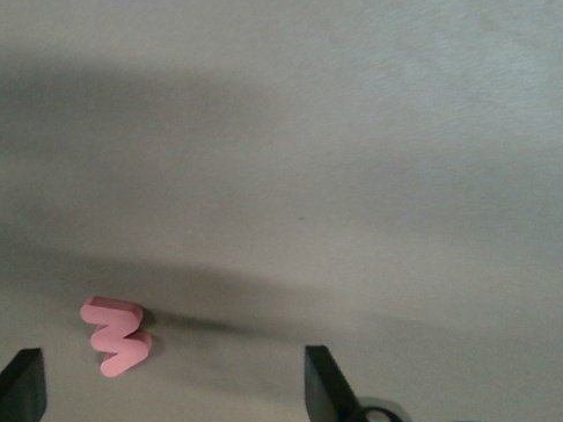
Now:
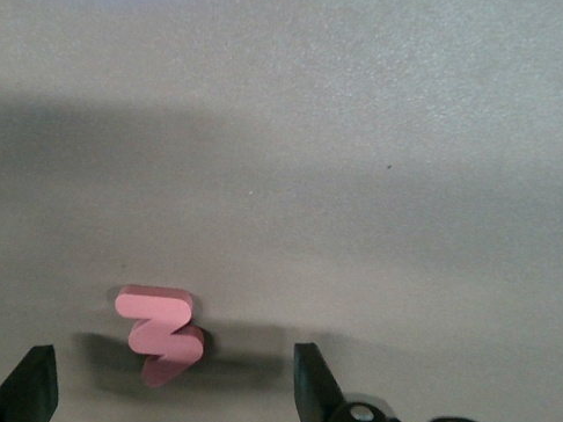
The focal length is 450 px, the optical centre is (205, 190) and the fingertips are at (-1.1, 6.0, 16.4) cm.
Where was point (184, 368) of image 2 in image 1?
[135, 363]
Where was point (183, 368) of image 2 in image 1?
[134, 363]
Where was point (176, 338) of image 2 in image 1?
[128, 341]
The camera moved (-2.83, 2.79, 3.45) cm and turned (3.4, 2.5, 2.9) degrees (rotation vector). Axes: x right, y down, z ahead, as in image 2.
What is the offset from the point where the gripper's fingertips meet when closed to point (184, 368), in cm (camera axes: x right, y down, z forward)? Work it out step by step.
In image 1: (135, 363)
Lens distortion: small
Corrected for the turn = (135, 363) rotated by (-3.4, -2.5, -2.9) degrees = (123, 400)
Disparity in x = 123 − 184 = -61 px
Pixels from centre = 123 − 205 = -82 px
Depth = (focal length × move right − pixels from centre × move ahead) / disparity = (450 × (-2.83) − (-82) × 3.45) / (-61) = (-1273.5 − (-282.9)) / (-61) = -990.6 / (-61) = 16.2 cm
Right of the camera = (x − centre x) × depth / focal length = (184 − 205) × 16.2 / 450 = -0.8 cm
Down from the camera = (y − centre y) × depth / focal length = (368 − 190) × 16.2 / 450 = 6.4 cm
Offset = (right, down, depth) − fingertips = (-0.8, 6.4, 16.2) − (-1.1, 6.0, 16.4) = (0.3, 0.4, -0.2) cm
Between the fingers? yes
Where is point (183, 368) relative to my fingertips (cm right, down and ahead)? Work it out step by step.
In image 1: (134, 363)
Lens distortion: small
Corrected for the turn = (134, 363) rotated by (-3.4, -2.5, -2.9) degrees = (122, 400)
Disparity in x = 122 − 183 = -61 px
Pixels from centre = 122 − 205 = -83 px
Depth = (focal length × move right − pixels from centre × move ahead) / disparity = (450 × (-2.83) − (-83) × 3.45) / (-61) = (-1273.5 − (-286.35)) / (-61) = -987.15 / (-61) = 16.2 cm
Right of the camera = (x − centre x) × depth / focal length = (183 − 205) × 16.2 / 450 = -0.8 cm
Down from the camera = (y − centre y) × depth / focal length = (368 − 190) × 16.2 / 450 = 6.4 cm
Offset = (right, down, depth) − fingertips = (-0.8, 6.4, 16.2) − (-1.1, 6.0, 16.4) = (0.3, 0.4, -0.2) cm
Between the fingers? yes
